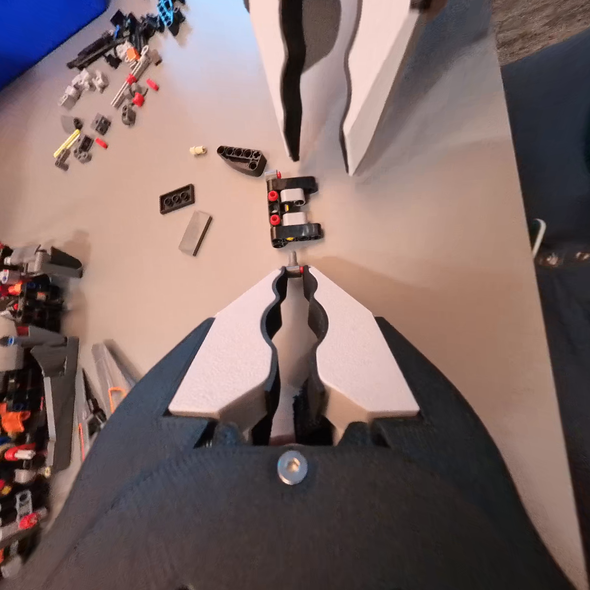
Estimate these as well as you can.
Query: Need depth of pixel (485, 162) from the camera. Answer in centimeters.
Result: Depth: 13.1 cm.
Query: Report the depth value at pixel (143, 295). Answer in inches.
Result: Around 7.7 in.
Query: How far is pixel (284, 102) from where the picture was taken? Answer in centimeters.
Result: About 13.1 cm.
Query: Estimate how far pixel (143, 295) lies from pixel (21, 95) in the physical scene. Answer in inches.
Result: About 14.3 in, straight-line.
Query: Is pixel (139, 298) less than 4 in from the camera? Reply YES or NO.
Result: NO.
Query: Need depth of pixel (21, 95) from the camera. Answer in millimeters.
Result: 315 mm.
